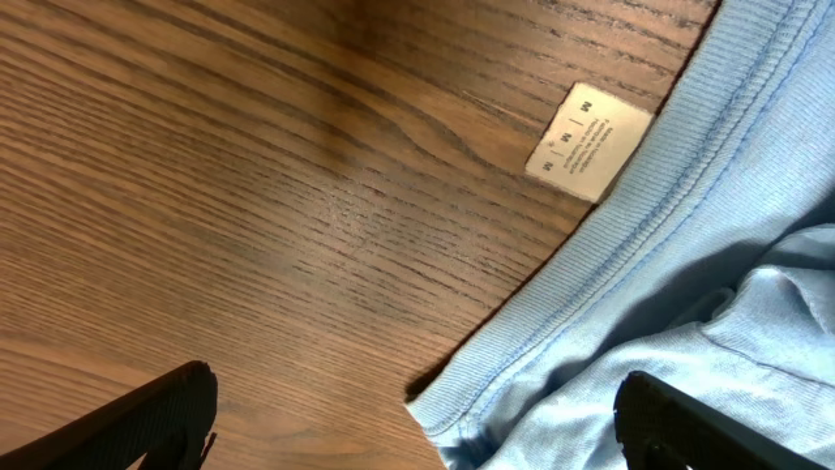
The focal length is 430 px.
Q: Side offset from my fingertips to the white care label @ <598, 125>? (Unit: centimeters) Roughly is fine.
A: Right 5cm.
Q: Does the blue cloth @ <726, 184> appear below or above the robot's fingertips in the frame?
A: Above.
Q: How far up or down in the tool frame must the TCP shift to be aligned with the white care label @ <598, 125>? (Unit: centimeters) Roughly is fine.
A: Up 5cm.
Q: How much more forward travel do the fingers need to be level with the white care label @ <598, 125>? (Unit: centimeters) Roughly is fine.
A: About 4cm.
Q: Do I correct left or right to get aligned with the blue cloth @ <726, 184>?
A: Right.
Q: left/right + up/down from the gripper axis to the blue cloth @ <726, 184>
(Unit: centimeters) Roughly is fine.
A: Right 8cm / up 4cm.
